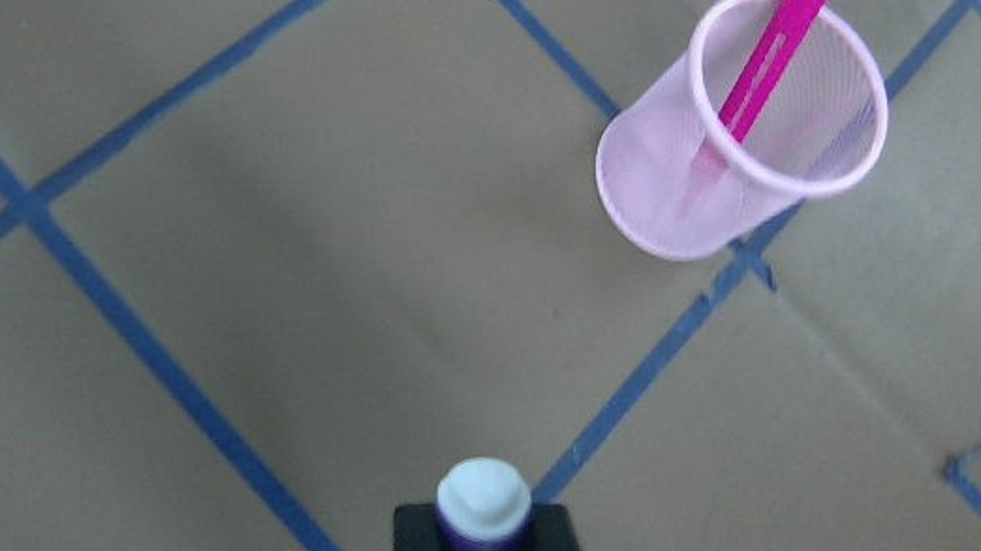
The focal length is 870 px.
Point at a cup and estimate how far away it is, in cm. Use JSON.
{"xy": [685, 188], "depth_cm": 37.2}
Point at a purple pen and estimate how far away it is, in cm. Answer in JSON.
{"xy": [485, 499], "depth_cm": 14.6}
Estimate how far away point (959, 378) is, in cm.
44.5
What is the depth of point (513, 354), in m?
0.40
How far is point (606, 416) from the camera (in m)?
0.40
